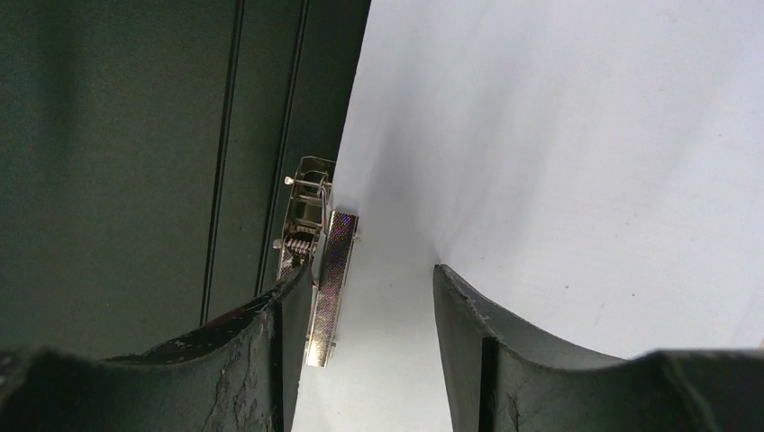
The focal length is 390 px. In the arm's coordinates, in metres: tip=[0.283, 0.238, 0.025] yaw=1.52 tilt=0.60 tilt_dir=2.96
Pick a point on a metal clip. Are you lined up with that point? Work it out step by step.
Metal clip: pixel (313, 243)
Where the gripper would land, going straight down: (370, 263)
Error right in the picture ≈ -0.022 m
Error up in the picture ≈ 0.010 m
Picture right, in the arm's axes = (cos(yaw), sin(yaw)) = (cos(1.52), sin(1.52)) = (0.051, 0.999)
Picture up, in the arm's axes = (-sin(yaw), cos(yaw)) = (-0.999, 0.051)
Move = error right * picture right + error up * picture up = -0.022 * (0.051, 0.999) + 0.010 * (-0.999, 0.051) = (-0.011, -0.021) m
Target = tip + move = (0.283, 0.238) + (-0.011, -0.021) = (0.272, 0.217) m
Length of the move = sqrt((-0.011)^2 + (-0.021)^2) = 0.024 m
Lined up (within 0.02 m)? 0.024 >= 0.02, so no
